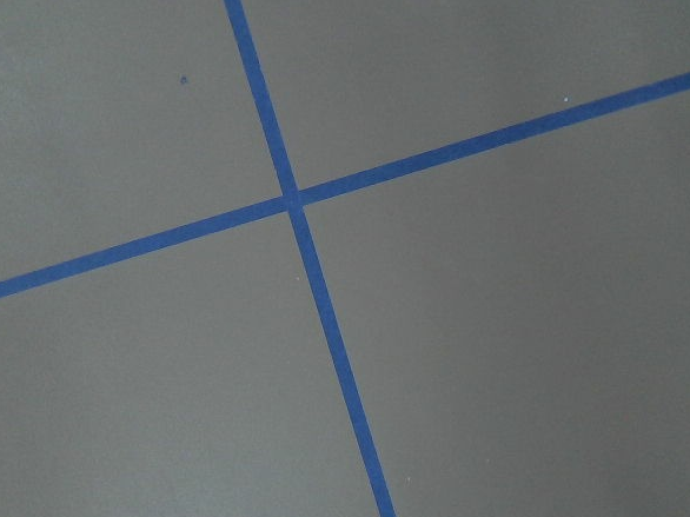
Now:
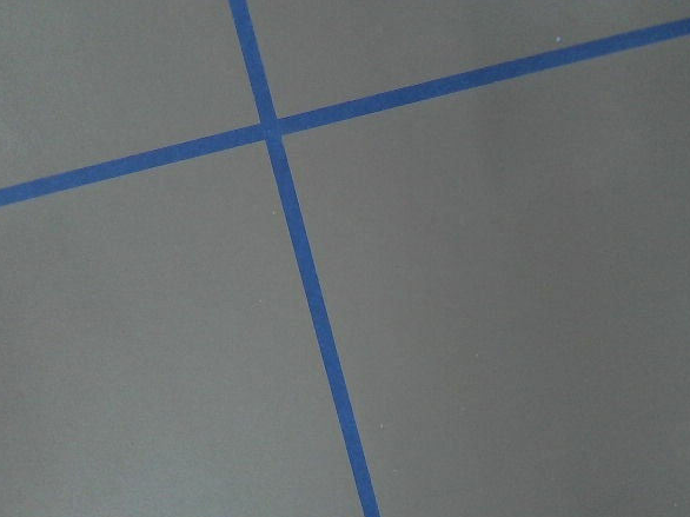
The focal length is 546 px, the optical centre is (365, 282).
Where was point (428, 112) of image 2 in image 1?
[441, 176]
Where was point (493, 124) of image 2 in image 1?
[506, 184]
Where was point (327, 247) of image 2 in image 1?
[351, 309]
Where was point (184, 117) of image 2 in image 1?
[211, 193]
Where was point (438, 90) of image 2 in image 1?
[451, 155]
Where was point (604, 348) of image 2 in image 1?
[627, 396]
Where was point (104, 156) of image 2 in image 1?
[139, 233]
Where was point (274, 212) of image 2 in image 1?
[299, 278]
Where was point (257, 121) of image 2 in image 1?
[279, 195]
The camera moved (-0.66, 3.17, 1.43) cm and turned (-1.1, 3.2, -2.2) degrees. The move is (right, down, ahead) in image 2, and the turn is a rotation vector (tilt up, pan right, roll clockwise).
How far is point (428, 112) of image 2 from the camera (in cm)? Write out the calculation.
Match in image 1: (441, 176)
Lens distortion: small
With the camera's turn undone = (441, 176) rotated by (1.1, -3.2, 2.2) degrees = (415, 168)
Shift in y = 168 - 112 = 56 px
Pixels from centre = 168 - 282 = -114 px
Depth = (focal length · move down - pixels from centre · move ahead) / shift = (546 · 3.17 - (-114) · 1.43) / 56 = (1730.82 - (-163.02)) / 56 = 1893.84 / 56 = 33.8 cm
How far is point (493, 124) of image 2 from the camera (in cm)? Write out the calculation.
Match in image 1: (506, 184)
Lens distortion: small
With the camera's turn undone = (506, 184) rotated by (1.1, -3.2, 2.2) degrees = (478, 179)
Shift in y = 179 - 124 = 55 px
Pixels from centre = 179 - 282 = -103 px
Depth = (focal length · move down - pixels from centre · move ahead) / shift = (546 · 3.17 - (-103) · 1.43) / 55 = (1730.82 - (-147.29)) / 55 = 1878.11 / 55 = 34.1 cm
